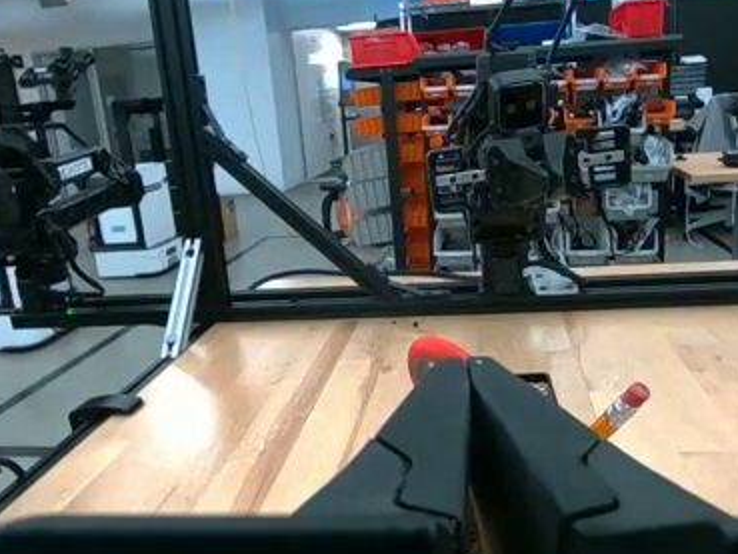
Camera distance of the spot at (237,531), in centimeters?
3.7

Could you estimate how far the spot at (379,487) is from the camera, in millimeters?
63

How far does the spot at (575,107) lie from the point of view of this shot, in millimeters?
1961

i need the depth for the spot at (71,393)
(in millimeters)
2526

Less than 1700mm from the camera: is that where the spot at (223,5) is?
no

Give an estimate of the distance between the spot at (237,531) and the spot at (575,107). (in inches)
82.7

